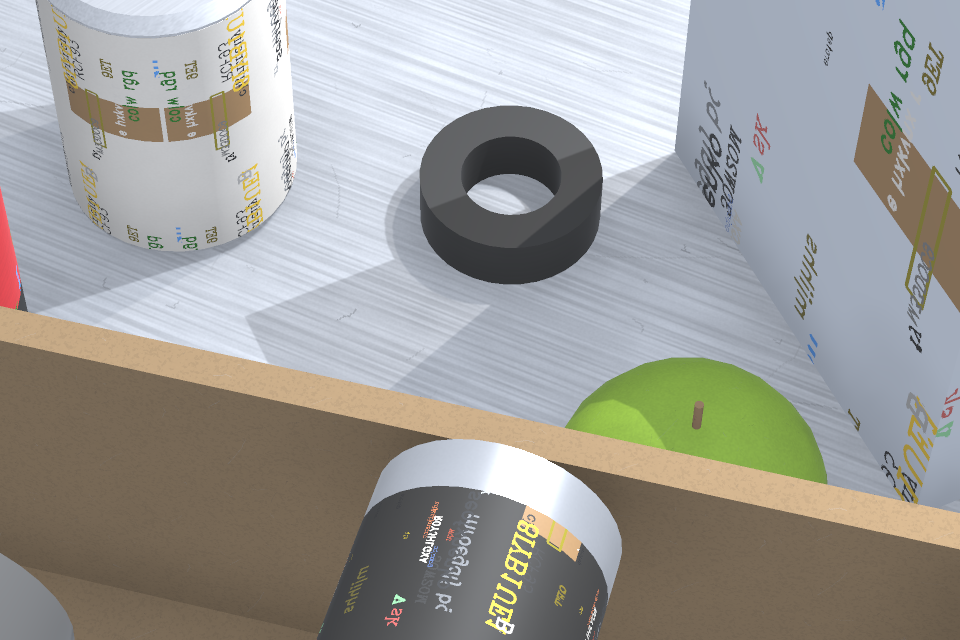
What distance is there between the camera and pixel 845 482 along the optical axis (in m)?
0.783

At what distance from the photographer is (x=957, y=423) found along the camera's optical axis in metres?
0.739

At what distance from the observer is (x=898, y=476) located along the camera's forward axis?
0.774 metres

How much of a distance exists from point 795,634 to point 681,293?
0.558 ft

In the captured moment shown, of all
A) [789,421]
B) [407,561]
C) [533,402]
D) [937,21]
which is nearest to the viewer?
[407,561]

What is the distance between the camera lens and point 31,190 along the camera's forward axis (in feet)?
2.775

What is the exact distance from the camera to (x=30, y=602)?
0.656 metres

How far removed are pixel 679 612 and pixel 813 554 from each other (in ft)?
0.173

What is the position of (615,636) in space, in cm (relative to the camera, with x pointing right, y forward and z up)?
(3.7, 70.6, -8.6)

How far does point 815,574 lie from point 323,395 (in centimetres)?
13.2

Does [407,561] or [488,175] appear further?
[488,175]

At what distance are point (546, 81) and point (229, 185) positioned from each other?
5.00 inches

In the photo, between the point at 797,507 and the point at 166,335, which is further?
the point at 166,335

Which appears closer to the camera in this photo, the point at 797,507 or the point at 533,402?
the point at 797,507

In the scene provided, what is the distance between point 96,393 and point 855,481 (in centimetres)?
24.1

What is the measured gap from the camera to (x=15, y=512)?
2.411 ft

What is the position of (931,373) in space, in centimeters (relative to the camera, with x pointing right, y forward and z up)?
(12.6, 72.7, -1.5)

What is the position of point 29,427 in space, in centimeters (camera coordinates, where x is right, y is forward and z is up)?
(-12.0, 69.5, -2.9)

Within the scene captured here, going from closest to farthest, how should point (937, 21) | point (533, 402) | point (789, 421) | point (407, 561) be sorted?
point (407, 561), point (937, 21), point (789, 421), point (533, 402)

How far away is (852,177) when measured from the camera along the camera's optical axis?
73.1cm

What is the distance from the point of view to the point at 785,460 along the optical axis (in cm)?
70.8

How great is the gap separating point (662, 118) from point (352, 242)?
0.375ft

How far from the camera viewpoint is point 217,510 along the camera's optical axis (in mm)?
705
